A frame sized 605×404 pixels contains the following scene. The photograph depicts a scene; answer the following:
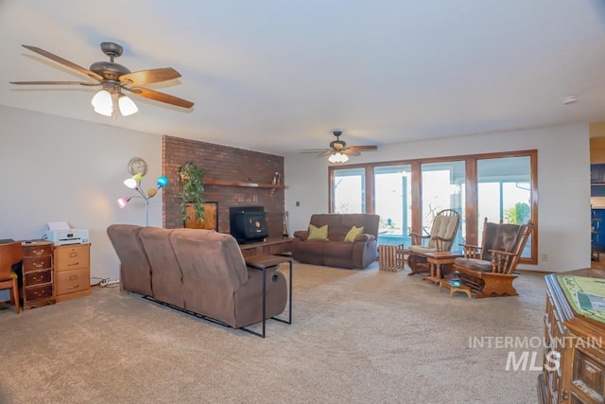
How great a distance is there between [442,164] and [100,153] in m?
6.25

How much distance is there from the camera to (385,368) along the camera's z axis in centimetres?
239

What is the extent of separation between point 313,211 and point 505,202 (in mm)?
4130

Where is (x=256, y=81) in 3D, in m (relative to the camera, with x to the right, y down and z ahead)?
(-0.47, -1.24, 3.29)

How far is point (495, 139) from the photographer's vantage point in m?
5.92

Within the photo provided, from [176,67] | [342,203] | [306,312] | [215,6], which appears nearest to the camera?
[215,6]

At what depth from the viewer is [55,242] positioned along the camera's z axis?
408 cm

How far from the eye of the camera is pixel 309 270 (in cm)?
594

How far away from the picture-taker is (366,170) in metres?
7.41

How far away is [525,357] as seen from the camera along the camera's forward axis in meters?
2.58

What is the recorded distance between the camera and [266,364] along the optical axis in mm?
2461

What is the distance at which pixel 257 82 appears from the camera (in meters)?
3.32

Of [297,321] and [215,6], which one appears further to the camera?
[297,321]

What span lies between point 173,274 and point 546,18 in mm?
3976

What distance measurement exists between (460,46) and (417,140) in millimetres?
4210

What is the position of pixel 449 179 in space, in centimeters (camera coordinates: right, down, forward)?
(300, -46, 651)

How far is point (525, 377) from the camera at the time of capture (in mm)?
2256

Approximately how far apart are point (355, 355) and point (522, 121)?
183 inches

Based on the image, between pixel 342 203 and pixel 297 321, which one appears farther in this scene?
pixel 342 203

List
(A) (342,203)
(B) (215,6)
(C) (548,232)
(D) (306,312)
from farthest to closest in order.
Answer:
1. (A) (342,203)
2. (C) (548,232)
3. (D) (306,312)
4. (B) (215,6)

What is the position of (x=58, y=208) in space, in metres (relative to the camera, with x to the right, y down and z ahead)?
(-3.46, 0.09, 4.51)

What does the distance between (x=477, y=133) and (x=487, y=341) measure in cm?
435

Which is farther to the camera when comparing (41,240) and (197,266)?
(41,240)
